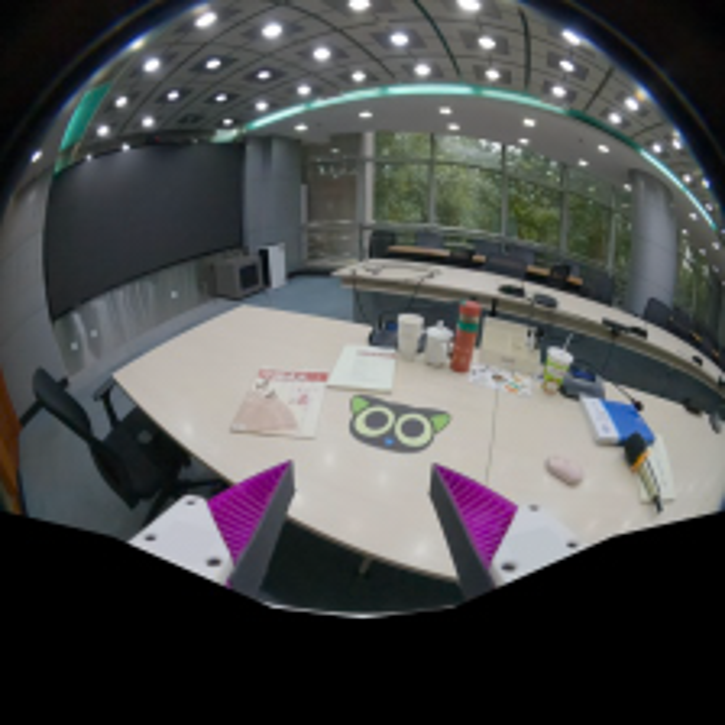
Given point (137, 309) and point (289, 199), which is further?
point (289, 199)

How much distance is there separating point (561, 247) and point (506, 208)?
131.4cm

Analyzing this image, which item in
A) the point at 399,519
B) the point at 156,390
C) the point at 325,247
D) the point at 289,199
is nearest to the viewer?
the point at 399,519

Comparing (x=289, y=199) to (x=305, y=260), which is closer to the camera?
(x=289, y=199)

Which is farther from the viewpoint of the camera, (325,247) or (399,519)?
(325,247)

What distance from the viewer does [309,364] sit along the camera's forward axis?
89.9cm

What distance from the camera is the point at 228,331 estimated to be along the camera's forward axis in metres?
1.135

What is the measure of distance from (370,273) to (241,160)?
372.4cm

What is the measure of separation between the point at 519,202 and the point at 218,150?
5338mm

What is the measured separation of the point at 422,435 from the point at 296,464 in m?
0.287

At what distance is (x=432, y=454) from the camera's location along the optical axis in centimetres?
57.1

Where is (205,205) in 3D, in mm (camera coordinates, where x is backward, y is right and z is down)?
(-3397, -2453, -2432)

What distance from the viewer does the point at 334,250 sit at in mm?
5508

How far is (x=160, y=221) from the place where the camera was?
282.4cm

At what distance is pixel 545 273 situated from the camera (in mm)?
2903

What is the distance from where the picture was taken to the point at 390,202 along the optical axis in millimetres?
4858

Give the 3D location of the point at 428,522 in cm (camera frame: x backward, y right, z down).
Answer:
(-42.5, 11.4, 27.9)

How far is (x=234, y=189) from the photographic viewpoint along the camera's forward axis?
373.1 centimetres

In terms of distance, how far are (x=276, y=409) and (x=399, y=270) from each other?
6.418ft

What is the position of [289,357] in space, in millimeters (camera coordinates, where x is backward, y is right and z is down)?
(-940, -248, -13)

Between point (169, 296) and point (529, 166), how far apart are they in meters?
6.540

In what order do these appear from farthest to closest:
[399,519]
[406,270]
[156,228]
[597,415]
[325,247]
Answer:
[325,247]
[156,228]
[406,270]
[597,415]
[399,519]

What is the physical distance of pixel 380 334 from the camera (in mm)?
1021
